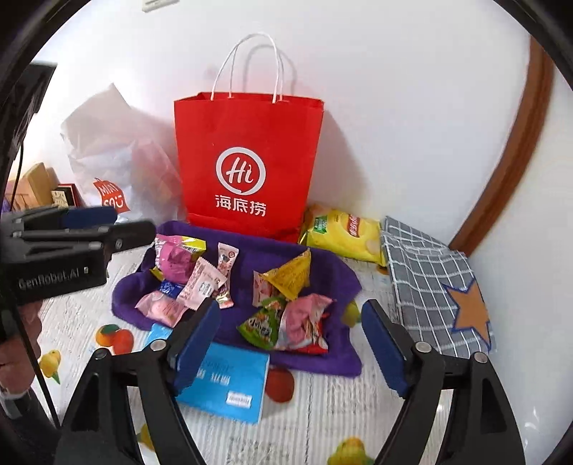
Can you tell how far the spot at (311, 424) is from the camera? No need to be exact. Say it as you would aloud.
Answer: twenty-one centimetres
What's the depth of the star-patched checked cloth at (436, 287) in this frame? No need to be exact. Say it as you would aloud.
Answer: thirty-nine centimetres
Need the closer of the red bag at (247, 161) and the spot at (348, 362) to the camera.
Answer: the spot at (348, 362)
